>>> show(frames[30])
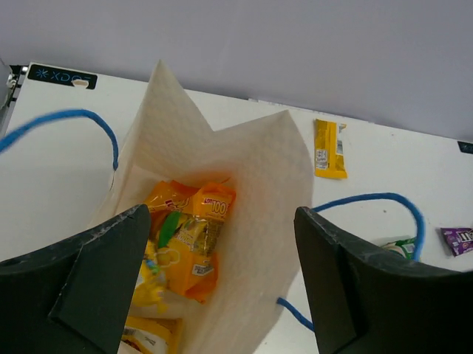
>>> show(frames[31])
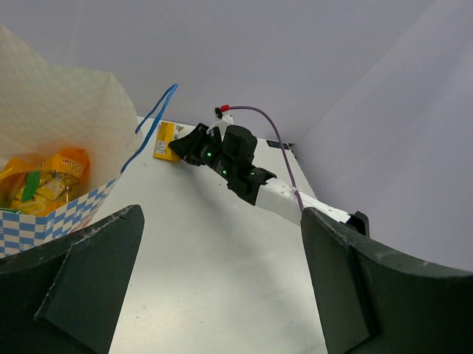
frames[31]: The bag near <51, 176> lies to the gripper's left.
